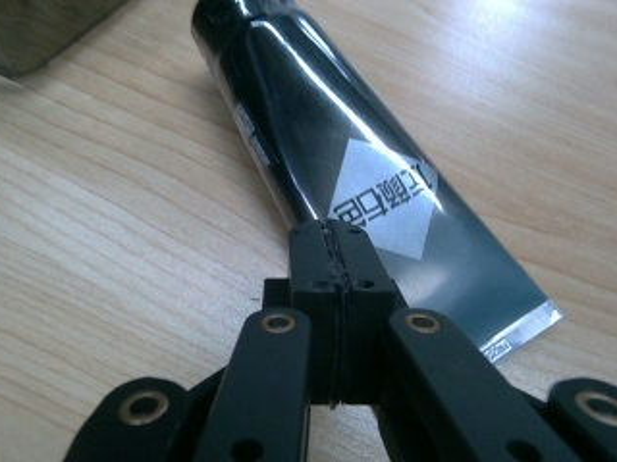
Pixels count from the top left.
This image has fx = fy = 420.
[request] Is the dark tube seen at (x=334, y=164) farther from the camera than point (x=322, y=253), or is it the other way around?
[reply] The dark tube seen at (x=334, y=164).
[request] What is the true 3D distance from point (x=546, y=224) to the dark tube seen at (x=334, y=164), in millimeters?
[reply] About 82 millimeters.
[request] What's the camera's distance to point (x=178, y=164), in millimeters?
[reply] About 144 millimeters.
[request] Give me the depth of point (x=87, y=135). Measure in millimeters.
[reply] About 146 millimeters.
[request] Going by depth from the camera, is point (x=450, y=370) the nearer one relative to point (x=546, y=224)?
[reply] Yes.
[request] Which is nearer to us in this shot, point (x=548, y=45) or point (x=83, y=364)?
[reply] Point (x=83, y=364).
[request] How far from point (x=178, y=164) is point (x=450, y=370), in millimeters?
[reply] About 115 millimeters.
